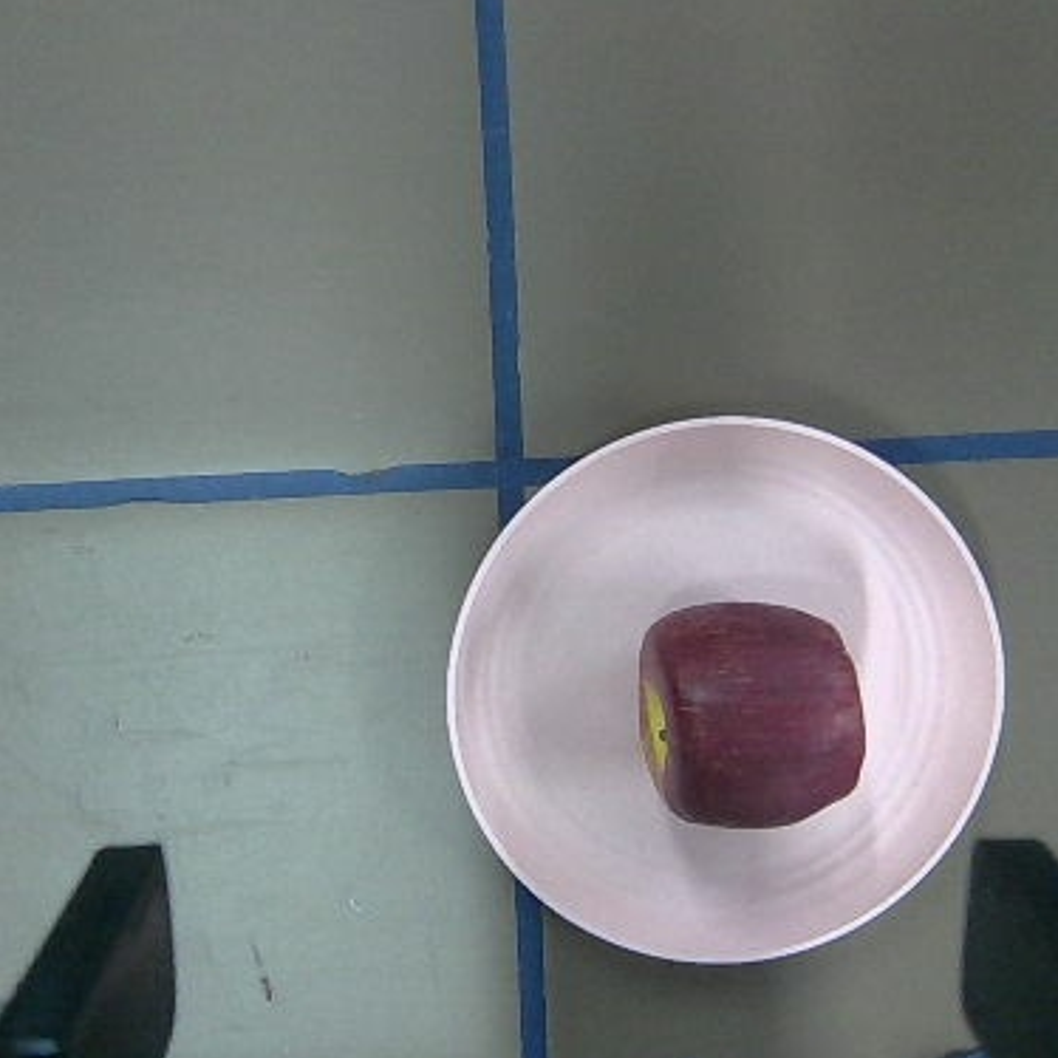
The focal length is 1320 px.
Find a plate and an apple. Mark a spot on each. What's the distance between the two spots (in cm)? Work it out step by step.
Plate: at (702, 510), depth: about 47.9 cm
Apple: at (751, 694), depth: about 41.3 cm
Offset across the image: about 6.0 cm
Depth offset = 47.9 - 41.3 = 6.6 cm
Total distance = sqrt(offset across the image^2 + depth offset^2) = sqrt(6.0^2 + 6.6^2) = 8.9 cm
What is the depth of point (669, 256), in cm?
47.1
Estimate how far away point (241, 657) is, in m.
0.488
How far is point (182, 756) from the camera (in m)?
0.493
